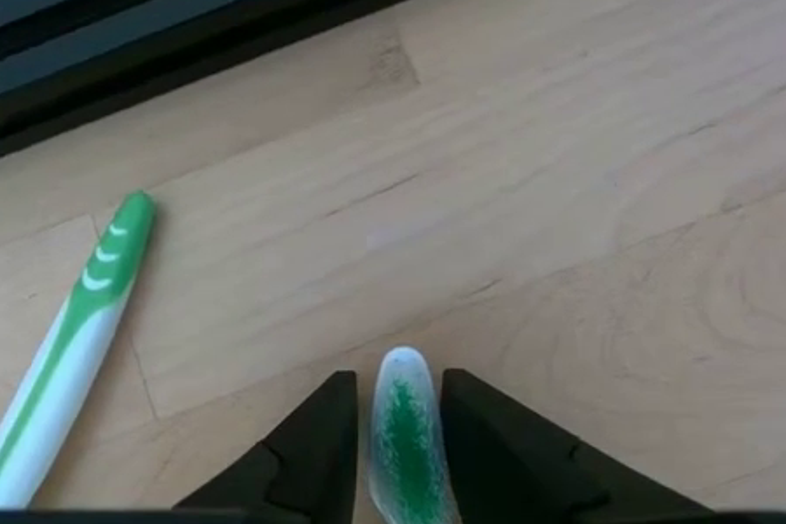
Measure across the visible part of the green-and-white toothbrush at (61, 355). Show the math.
True size: about 1.3 cm
Opposite edges: (42, 345), (96, 373)
Size in the image = sqrt((96 - 42)^2 + (373 - 345)^2) = 61 px
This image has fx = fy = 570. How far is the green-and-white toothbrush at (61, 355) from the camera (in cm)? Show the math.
Distance from the camera = focal length * true size / size in the image = 570 * 1.3 / 61 = 12.1 cm
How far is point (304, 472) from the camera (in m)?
0.066
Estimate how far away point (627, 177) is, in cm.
11.4
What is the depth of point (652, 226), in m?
0.113
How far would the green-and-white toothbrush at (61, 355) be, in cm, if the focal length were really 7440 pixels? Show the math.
Distance from the camera = focal length * true size / size in the image = 7440 * 1.3 / 61 = 158.6 cm
